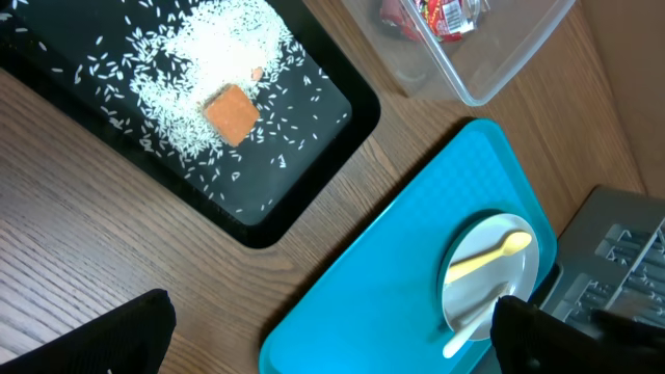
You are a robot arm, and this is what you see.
What's the hand-relative offset to the teal tray at (x=364, y=326)?
=> Head 38 millimeters to the right, 264 millimeters down and 227 millimeters forward.
What's the lateral misalignment of the black tray at (x=257, y=226) relative to the jaws?
=> It comes to 76 millimeters to the left.
How far ahead of the fingertips, along the gripper's axis, is the black tray at (x=257, y=226)?
=> Around 213 millimeters to go.
